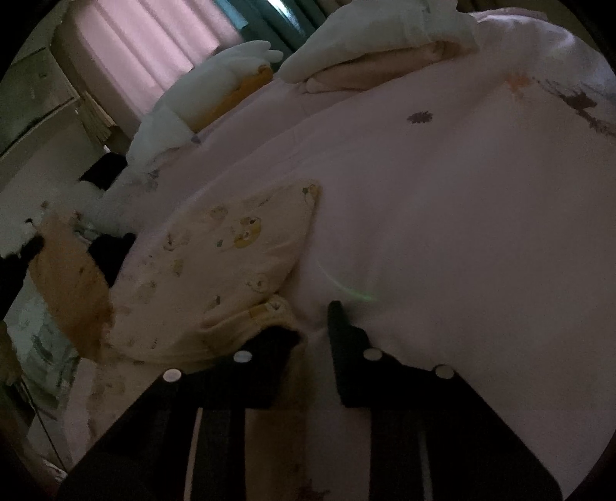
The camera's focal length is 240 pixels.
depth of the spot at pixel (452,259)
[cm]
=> 8 centimeters
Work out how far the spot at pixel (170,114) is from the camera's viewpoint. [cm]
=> 44 centimeters
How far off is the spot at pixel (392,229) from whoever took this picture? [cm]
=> 11 centimeters
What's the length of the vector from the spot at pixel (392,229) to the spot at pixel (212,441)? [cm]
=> 11 centimeters
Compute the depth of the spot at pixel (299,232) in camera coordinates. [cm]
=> 14 centimeters
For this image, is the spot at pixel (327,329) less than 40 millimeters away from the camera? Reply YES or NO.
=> NO
